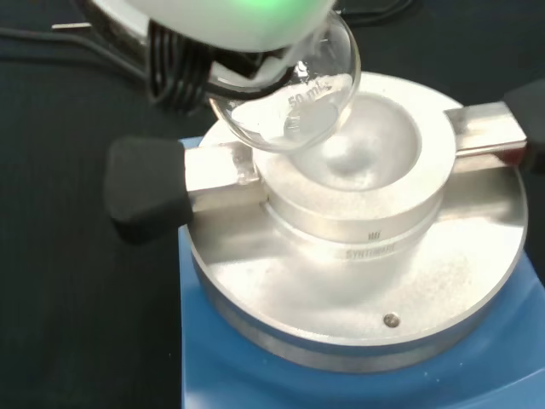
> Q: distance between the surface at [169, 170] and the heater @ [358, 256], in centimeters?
8.0
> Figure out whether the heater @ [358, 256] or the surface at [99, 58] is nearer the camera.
heater @ [358, 256]
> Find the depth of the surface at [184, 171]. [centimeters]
20.1
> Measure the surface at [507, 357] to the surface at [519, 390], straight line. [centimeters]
1.4
